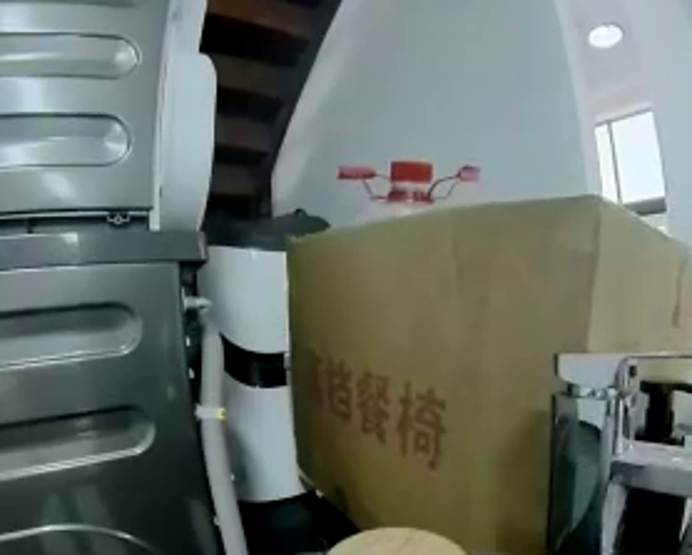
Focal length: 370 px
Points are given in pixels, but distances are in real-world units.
Distance, the spot at [173, 424] to the spot at [220, 506]? No need to be exact.
Answer: 10 cm
Is the spot at [446, 454] more remote from the camera than the spot at [292, 294]? Write 1 for yes and 0 for no.
Answer: 0
Next: the spot at [73, 359] or the spot at [568, 541], which is closer to the camera?
Answer: the spot at [568, 541]
How far off is the spot at [173, 424] from whoever took this picture? No need to be exact.
Answer: 33 cm
Does the spot at [436, 158] fall at a range of less than 80 cm from the camera? Write 1 for yes and 0 for no.
Answer: 0
What depth would a depth sensor at the camera report for the spot at [220, 506]? No need to be exact.
Answer: 34 cm
Kindly provide the distance between the spot at [568, 541] and the spot at [446, 454]. No need to be exact.
Answer: 17 cm
